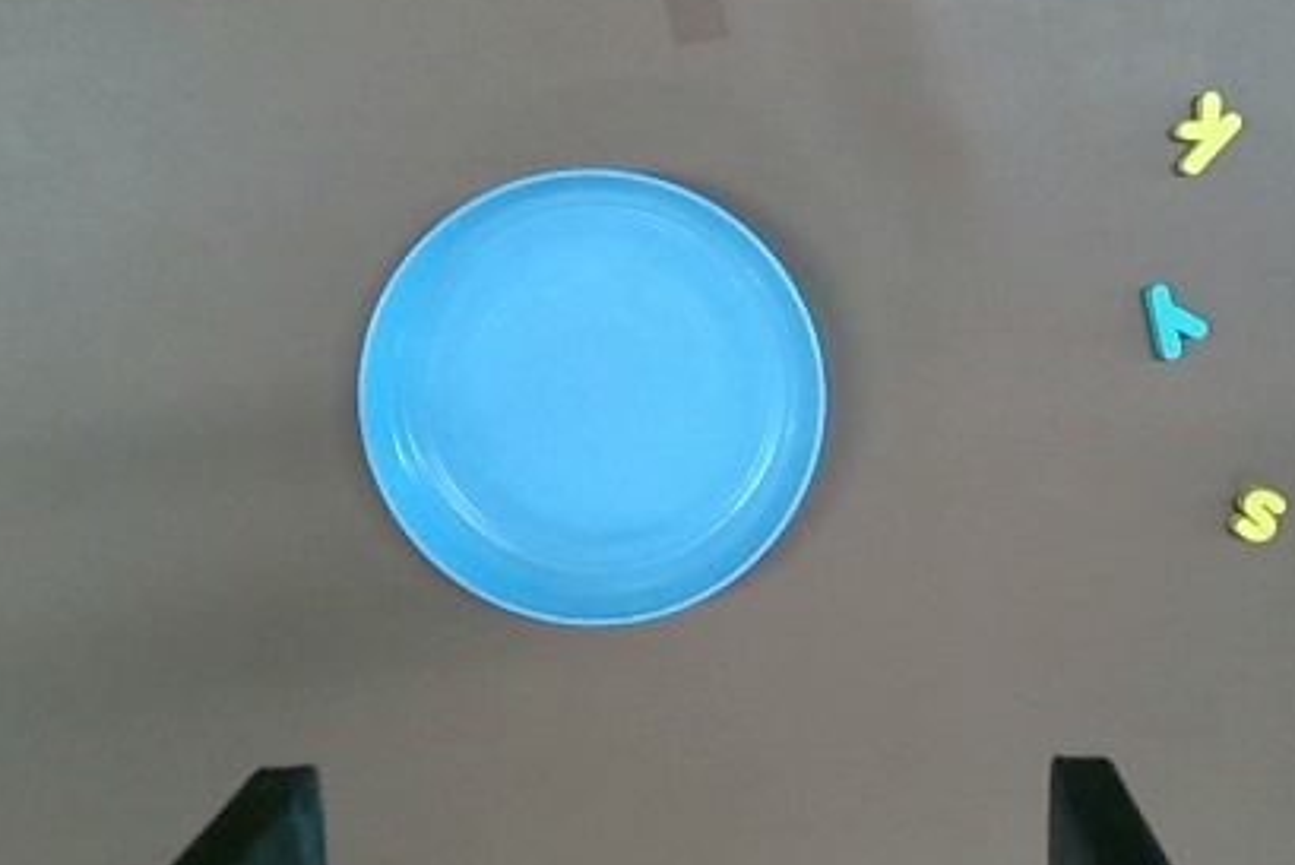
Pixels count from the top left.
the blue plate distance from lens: 54cm
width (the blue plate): 20cm
